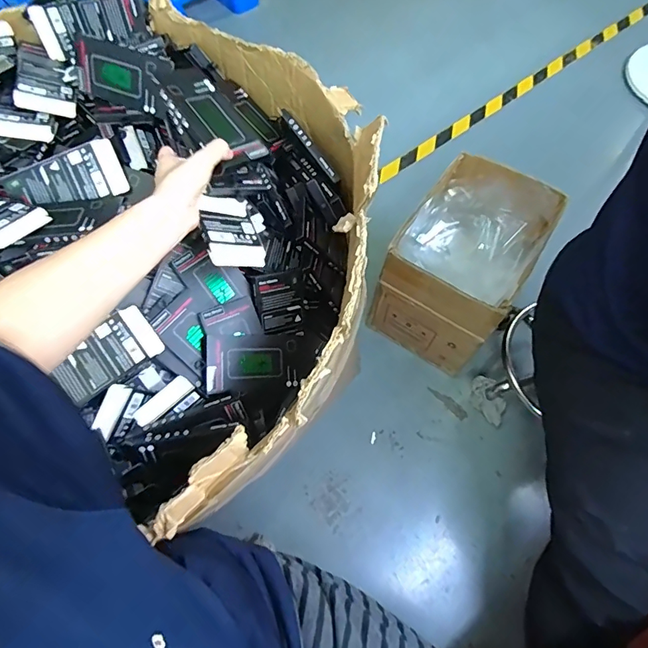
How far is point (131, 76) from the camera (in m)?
0.621
